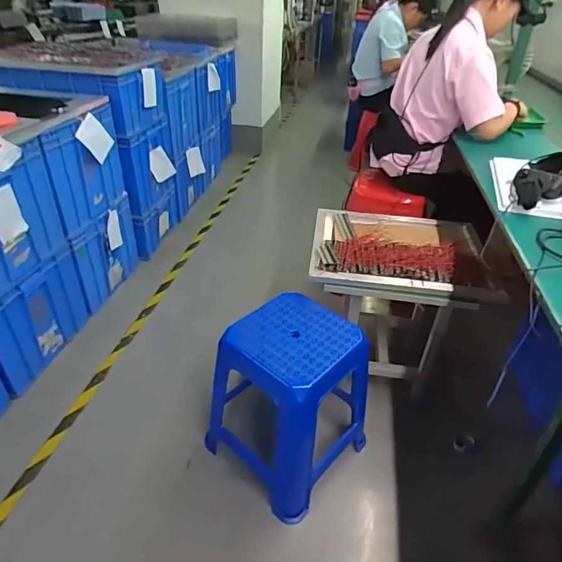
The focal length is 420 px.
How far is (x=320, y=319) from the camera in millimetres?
1081

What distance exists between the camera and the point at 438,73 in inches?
55.78

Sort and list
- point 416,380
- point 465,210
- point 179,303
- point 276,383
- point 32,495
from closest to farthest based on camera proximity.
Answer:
1. point 276,383
2. point 32,495
3. point 416,380
4. point 179,303
5. point 465,210

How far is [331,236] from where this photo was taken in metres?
1.355

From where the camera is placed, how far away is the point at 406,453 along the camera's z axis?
49.79 inches

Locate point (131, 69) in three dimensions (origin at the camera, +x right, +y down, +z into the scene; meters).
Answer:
(-0.629, -0.888, 1.751)

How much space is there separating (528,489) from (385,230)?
73.7 cm

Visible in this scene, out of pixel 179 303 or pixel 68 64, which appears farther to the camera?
pixel 68 64

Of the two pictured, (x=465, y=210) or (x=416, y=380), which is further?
(x=465, y=210)

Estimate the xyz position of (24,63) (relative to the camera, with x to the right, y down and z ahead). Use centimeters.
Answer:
(-106.1, -90.0, 171.9)

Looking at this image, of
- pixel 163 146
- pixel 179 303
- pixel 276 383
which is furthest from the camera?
pixel 163 146

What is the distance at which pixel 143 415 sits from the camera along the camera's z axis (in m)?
1.492

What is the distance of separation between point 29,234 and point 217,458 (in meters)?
0.916

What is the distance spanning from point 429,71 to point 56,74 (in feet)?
5.119

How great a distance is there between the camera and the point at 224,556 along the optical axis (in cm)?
120.9

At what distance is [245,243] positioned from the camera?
2.068 metres

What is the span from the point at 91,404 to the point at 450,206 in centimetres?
169.4

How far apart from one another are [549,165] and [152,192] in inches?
65.54

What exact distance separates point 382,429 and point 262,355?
601 mm

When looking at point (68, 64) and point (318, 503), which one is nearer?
point (318, 503)

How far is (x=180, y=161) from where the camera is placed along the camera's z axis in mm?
2365

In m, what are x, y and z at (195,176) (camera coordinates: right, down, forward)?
(-0.534, -0.652, 2.597)

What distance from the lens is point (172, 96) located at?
217.2 cm
